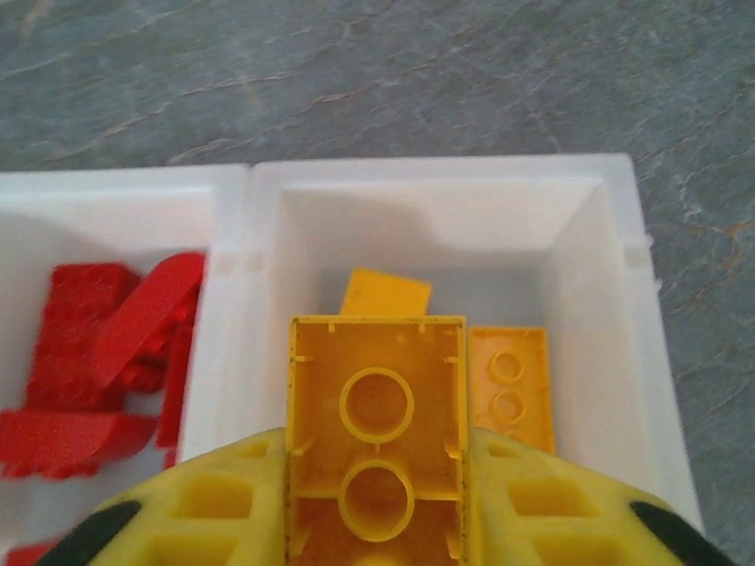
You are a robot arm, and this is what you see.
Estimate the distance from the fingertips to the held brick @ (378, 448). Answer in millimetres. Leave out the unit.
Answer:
12
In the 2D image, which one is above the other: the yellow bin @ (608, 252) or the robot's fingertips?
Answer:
the yellow bin @ (608, 252)
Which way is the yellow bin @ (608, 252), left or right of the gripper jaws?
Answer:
right
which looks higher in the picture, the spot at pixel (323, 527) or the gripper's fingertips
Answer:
the gripper's fingertips
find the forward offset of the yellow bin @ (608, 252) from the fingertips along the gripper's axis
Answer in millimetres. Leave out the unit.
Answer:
58
